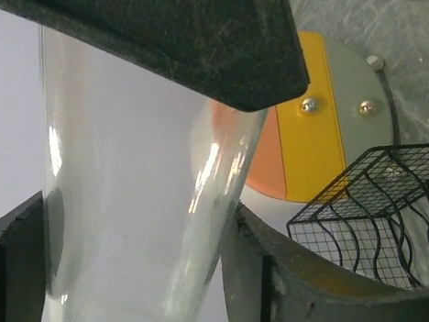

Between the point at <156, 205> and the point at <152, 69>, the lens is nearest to the point at <152, 69>.
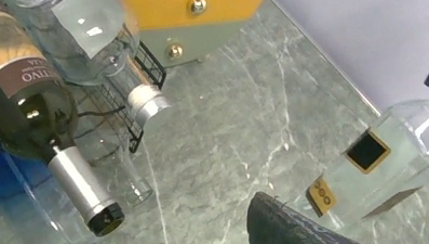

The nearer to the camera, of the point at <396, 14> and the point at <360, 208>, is the point at <360, 208>.
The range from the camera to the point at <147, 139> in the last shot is 23.0 inches.
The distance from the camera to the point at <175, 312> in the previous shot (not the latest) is 4.8 inches.
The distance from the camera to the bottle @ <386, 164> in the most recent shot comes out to 19.3 inches.
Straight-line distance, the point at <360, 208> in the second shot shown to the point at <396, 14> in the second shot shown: 14.7 inches.
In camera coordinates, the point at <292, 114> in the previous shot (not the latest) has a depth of 19.9 inches.
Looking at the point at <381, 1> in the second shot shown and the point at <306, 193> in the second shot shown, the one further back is the point at <381, 1> in the second shot shown.
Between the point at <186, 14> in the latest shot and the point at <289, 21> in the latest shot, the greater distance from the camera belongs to the point at <289, 21> in the latest shot.
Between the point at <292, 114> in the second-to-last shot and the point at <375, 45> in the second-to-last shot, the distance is 7.7 inches.
